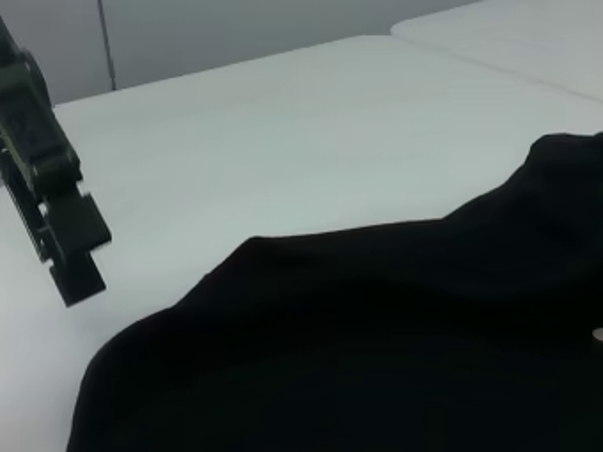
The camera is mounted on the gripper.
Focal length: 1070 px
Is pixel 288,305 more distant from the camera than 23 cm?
yes
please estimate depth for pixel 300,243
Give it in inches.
19.4 in
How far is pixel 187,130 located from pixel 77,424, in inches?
13.2 in
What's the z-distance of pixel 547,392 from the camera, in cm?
39.2 cm
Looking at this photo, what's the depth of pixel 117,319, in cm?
47.9 cm
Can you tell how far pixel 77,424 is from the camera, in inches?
15.7 in
